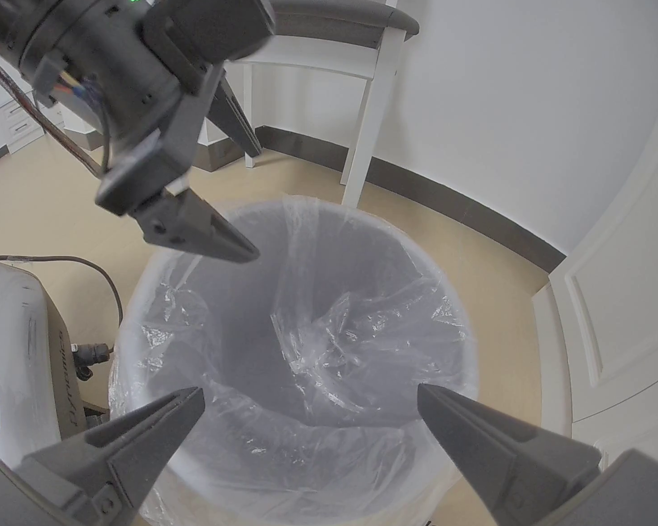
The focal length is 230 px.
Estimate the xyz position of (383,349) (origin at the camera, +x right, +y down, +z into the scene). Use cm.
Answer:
(4.9, 7.5, 19.6)

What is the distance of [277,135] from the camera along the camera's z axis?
819 millimetres

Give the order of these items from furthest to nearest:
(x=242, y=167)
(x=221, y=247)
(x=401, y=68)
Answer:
(x=242, y=167)
(x=401, y=68)
(x=221, y=247)

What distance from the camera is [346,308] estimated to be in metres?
0.235

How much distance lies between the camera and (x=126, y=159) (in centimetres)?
6.6

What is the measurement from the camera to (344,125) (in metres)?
0.713

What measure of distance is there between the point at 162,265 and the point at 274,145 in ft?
2.792

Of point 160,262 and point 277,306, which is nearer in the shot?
point 160,262

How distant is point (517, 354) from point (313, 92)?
938 millimetres

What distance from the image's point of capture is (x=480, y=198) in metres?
0.682

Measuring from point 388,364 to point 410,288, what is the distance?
0.068m

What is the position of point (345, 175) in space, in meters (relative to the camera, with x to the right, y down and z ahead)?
(0.056, -0.285, 0.744)

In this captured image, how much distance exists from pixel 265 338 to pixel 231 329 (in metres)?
0.043

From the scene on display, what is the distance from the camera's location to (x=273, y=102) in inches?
29.20

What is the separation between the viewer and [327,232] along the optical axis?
0.234m

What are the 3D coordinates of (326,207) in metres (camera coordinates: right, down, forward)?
(-0.002, -0.054, 0.224)

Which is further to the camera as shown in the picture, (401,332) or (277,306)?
(277,306)

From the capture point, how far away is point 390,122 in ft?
2.162

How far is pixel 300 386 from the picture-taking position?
0.229 m

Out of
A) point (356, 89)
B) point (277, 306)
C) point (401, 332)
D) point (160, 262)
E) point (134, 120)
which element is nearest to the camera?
point (134, 120)

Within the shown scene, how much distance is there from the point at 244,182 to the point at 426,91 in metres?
0.604

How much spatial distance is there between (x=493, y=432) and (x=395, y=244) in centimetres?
17.1

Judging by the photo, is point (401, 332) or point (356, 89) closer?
point (401, 332)
